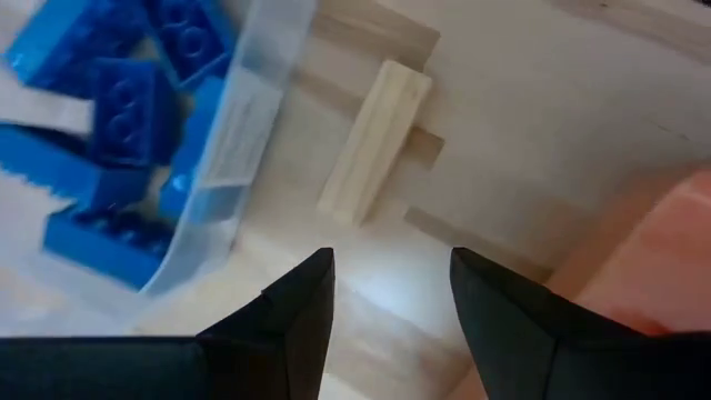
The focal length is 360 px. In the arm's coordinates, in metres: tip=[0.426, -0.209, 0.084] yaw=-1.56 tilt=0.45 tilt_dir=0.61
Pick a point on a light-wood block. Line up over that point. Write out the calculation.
Light-wood block: at (377, 138)
Going straight down, the gripper lands at: (416, 245)
Offset right in the image: about -0.014 m
Offset up in the image: about 0.049 m
Image right, in the arm's axes = (cos(yaw), sin(yaw)) = (cos(-1.56), sin(-1.56)) = (0.011, -1.000)
Image up, in the arm's axes = (-sin(yaw), cos(yaw)) = (1.000, 0.011)
Move = offset right * image right + offset up * image up = -0.014 * (0.011, -1.000) + 0.049 * (1.000, 0.011) = (0.049, 0.015) m
Goal = tip + move = (0.426, -0.209) + (0.049, 0.015) = (0.475, -0.194) m
Length of the move = sqrt(0.049^2 + 0.015^2) = 0.051 m
Lined up before the move (within 0.02 m)? 0.051 >= 0.02, so no
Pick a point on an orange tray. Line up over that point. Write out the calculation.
Orange tray: at (656, 256)
Going straight down, the gripper lands at: (416, 245)
Offset right in the image: about 0.103 m
Offset up in the image: about -0.003 m
Image right, in the arm's axes = (cos(yaw), sin(yaw)) = (cos(-1.56), sin(-1.56)) = (0.011, -1.000)
Image up, in the arm's axes = (-sin(yaw), cos(yaw)) = (1.000, 0.011)
Move = offset right * image right + offset up * image up = 0.103 * (0.011, -1.000) + (-0.003) * (1.000, 0.011) = (-0.002, -0.103) m
Goal = tip + move = (0.426, -0.209) + (-0.002, -0.103) = (0.424, -0.312) m
Length of the move = sqrt((-0.002)^2 + (-0.103)^2) = 0.103 m
Lined up before the move (within 0.02 m)? 0.103 >= 0.02, so no
